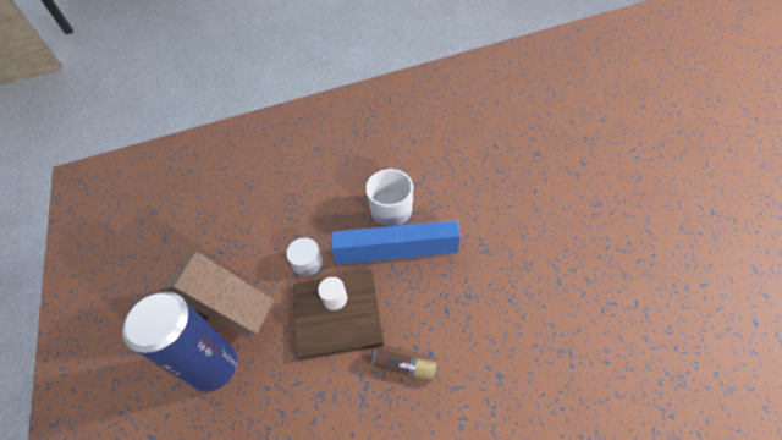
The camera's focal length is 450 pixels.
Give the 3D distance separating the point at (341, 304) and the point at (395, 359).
approximately 3.4 inches
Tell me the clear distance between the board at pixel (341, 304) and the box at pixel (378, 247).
approximately 0.7 inches
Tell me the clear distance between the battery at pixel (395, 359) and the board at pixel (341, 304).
approximately 0.2 inches
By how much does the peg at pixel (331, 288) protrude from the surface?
approximately 1.0 inches
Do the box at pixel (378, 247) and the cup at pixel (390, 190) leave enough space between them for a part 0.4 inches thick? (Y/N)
Y
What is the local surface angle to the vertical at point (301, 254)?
approximately 90 degrees
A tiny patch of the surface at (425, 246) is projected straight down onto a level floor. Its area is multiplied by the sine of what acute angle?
approximately 0 degrees
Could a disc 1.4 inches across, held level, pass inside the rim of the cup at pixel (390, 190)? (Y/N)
Y
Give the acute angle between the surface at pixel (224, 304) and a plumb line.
approximately 40 degrees
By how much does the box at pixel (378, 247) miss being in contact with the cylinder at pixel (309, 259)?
approximately 0.7 inches
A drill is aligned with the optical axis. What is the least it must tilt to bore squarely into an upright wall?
approximately 55 degrees
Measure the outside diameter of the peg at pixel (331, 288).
approximately 1.1 inches
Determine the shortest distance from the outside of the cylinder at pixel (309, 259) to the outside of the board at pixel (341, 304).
approximately 0.5 inches
